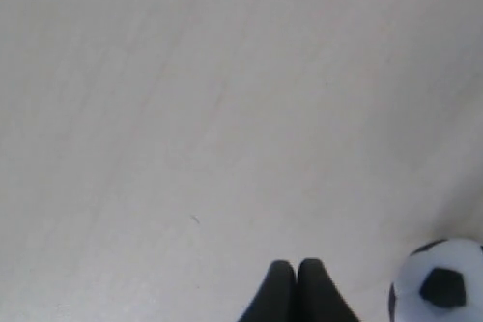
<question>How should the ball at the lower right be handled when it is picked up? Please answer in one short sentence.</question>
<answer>Close the gripper gently around opposite sides of the ball so that it does not roll away.</answer>
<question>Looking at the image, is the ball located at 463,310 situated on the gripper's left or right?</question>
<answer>right</answer>
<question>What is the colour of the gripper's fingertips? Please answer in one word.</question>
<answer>Black</answer>
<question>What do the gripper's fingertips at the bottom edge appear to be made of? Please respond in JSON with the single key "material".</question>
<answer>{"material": "rubber or plastic"}</answer>
